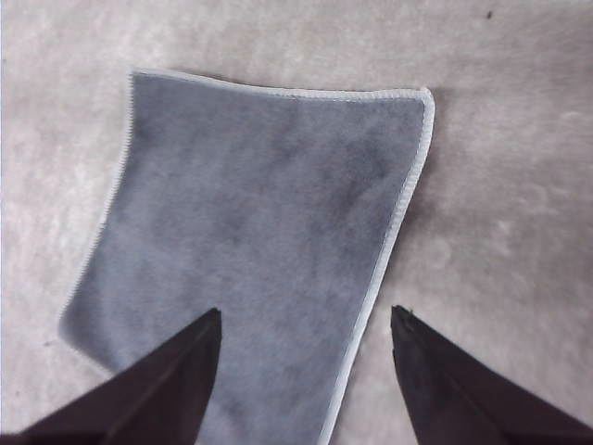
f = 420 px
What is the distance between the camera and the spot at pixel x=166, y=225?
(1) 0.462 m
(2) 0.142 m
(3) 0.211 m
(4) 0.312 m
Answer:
4
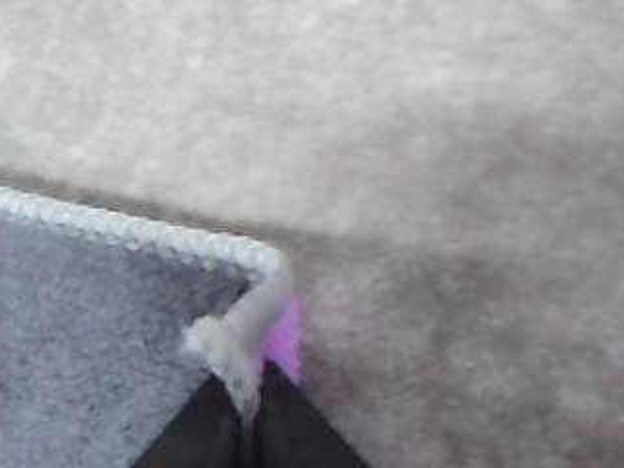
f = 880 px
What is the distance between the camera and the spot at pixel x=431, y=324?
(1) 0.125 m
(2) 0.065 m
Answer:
1
